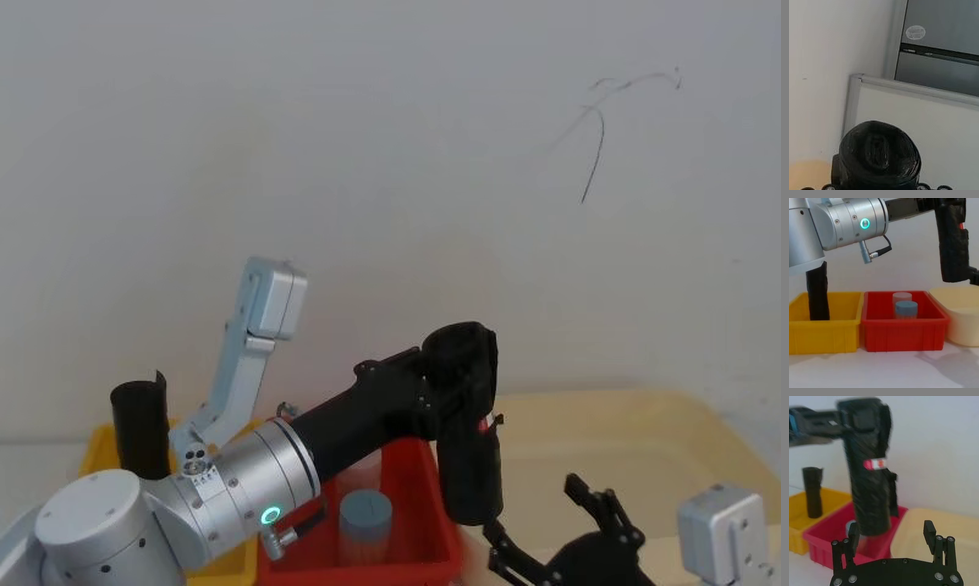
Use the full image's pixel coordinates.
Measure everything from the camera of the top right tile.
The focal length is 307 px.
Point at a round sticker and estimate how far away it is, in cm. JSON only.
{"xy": [916, 32], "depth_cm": 104.5}
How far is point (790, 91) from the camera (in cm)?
59.1
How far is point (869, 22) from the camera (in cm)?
81.7
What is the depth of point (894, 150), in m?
0.16
